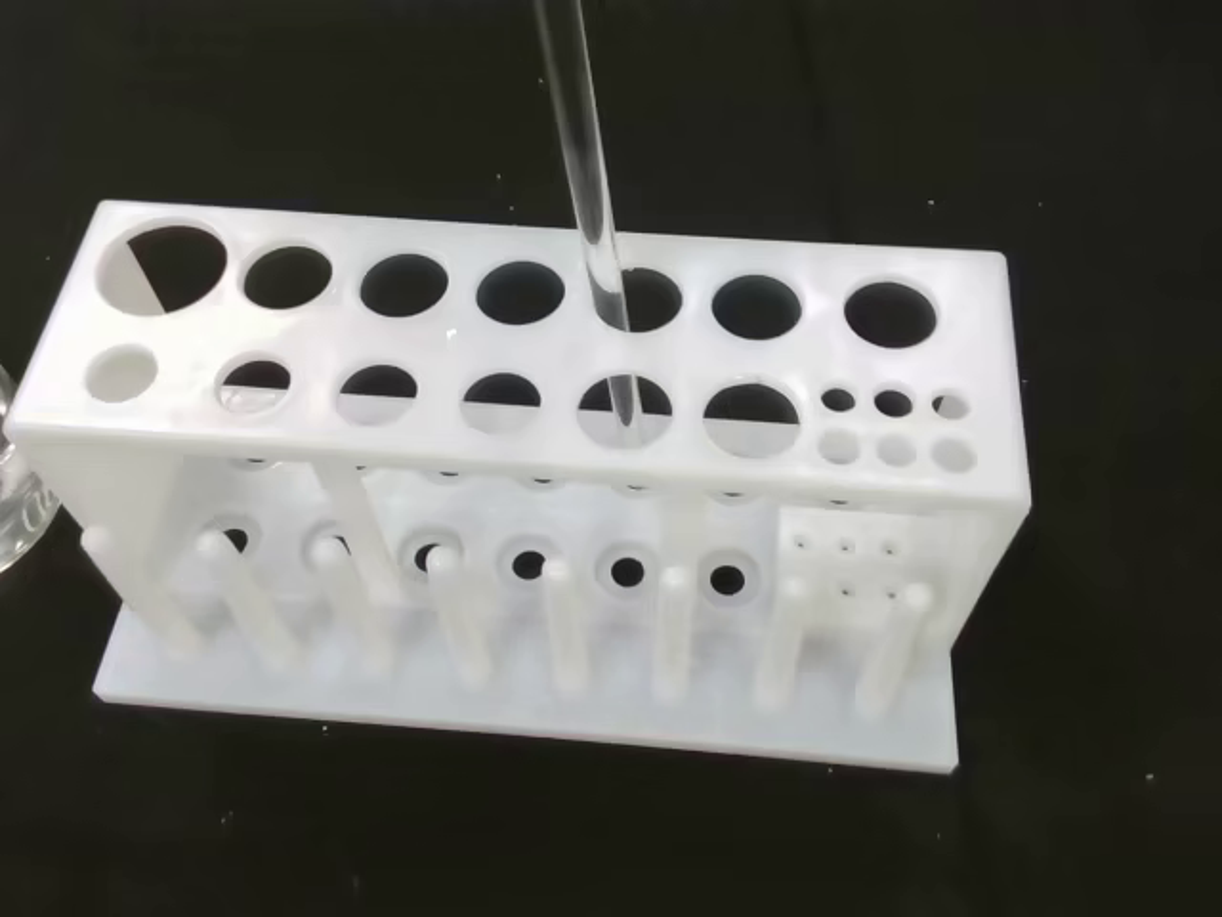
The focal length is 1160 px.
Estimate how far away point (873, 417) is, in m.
0.258
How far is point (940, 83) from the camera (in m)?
0.444
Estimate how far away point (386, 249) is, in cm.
28.6
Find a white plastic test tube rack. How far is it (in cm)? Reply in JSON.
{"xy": [350, 478], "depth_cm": 26.9}
